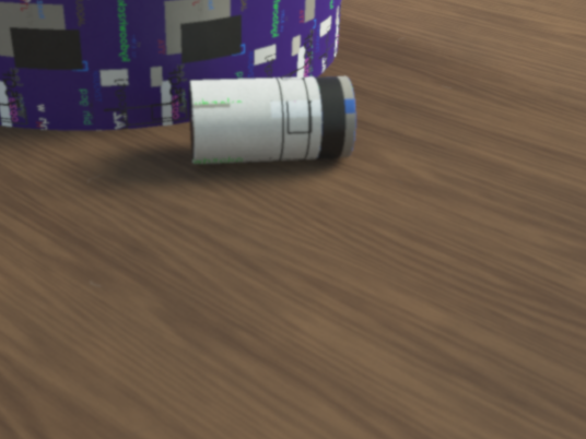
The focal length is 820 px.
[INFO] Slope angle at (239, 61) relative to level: 90°
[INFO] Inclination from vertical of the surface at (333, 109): 36°
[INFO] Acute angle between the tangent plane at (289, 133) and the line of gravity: 5°
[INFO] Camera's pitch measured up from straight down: 58°
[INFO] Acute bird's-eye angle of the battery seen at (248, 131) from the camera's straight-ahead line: 79°
